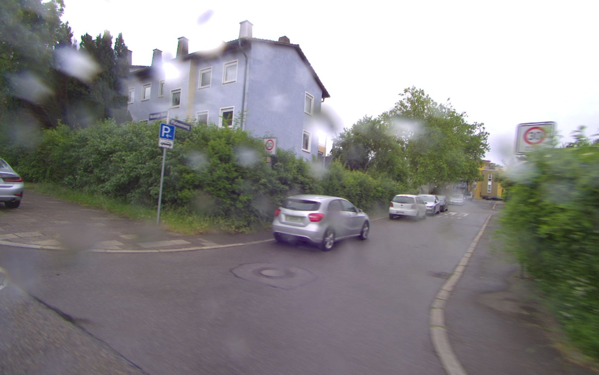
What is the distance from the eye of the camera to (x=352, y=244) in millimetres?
9910

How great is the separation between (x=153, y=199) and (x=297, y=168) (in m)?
5.39

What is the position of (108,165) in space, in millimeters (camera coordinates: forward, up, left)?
(11831, 1133, 7403)

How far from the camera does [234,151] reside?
31.7 feet

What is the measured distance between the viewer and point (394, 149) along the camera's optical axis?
81.4ft

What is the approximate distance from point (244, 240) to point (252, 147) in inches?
126

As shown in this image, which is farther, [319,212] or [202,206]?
[202,206]

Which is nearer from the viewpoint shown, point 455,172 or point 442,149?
point 455,172

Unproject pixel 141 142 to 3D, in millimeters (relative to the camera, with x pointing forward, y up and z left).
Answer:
(10807, 1786, 5598)

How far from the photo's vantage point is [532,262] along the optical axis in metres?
4.96

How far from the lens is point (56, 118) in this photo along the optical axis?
17.1 meters

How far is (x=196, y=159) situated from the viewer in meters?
9.33

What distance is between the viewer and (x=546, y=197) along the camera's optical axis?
14.1 ft

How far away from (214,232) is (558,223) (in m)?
7.94

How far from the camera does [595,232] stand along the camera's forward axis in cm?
360

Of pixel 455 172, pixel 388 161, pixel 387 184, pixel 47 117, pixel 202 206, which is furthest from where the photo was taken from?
pixel 455 172

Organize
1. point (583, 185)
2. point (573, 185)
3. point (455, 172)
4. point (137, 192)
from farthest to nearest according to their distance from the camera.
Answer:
point (455, 172), point (137, 192), point (573, 185), point (583, 185)

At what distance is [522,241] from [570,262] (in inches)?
30.8

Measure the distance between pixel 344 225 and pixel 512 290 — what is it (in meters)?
4.42

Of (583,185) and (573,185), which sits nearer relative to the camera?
(583,185)

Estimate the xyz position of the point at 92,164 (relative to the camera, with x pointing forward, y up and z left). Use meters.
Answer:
(11.63, 1.15, 7.89)

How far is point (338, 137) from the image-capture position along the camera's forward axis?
87.4 feet

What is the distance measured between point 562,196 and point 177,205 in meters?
9.57
